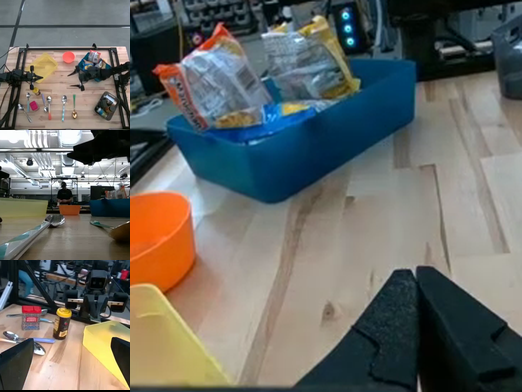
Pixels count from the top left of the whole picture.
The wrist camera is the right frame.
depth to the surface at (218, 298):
35 cm
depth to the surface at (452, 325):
7 cm
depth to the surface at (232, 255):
40 cm
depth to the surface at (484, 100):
58 cm
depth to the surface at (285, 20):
125 cm
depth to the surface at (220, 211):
47 cm
